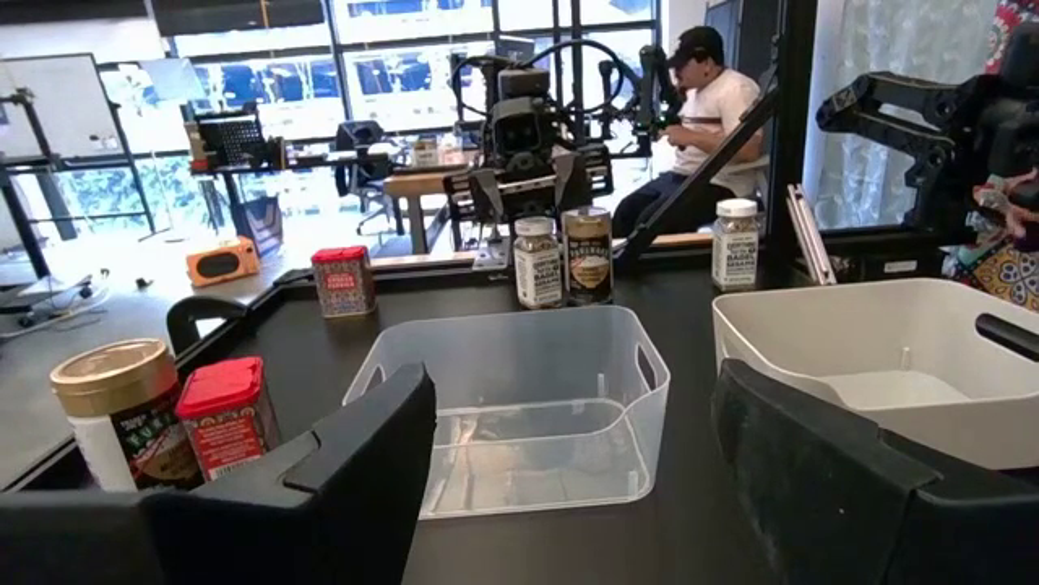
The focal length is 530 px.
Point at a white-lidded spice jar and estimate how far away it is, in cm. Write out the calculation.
Pixel: (734, 262)
Edge pixels: (713, 244), (757, 244)
Apparent size = 757 - 713 = 44 px
Real size ≈ 5.2 cm
Depth = focal length × real size / apparent size = 530 × 5.2 / 44 = 62.6 cm
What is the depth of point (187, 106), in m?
3.263
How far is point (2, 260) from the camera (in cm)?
304.4
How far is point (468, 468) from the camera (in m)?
0.332
